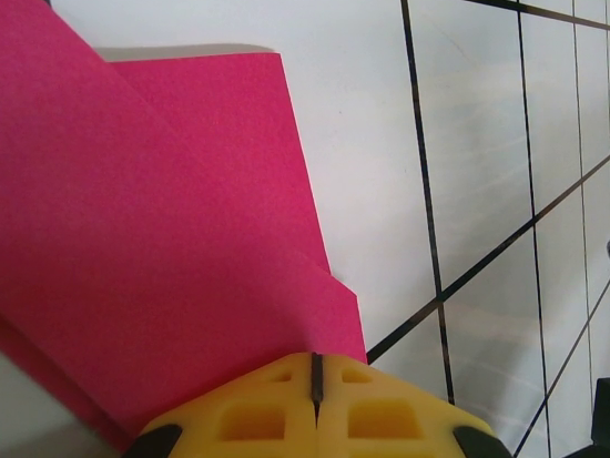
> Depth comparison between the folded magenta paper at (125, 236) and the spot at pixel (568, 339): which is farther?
The spot at pixel (568, 339).
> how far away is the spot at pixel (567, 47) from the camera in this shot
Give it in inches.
Approx. 9.9 in.
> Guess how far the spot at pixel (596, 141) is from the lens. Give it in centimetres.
Approx. 31.0 cm.
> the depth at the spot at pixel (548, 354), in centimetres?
Approx. 24.0 cm.
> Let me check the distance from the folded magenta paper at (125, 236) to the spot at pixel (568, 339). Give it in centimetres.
Approx. 28.6 cm.
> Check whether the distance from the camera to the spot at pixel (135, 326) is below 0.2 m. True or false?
True.
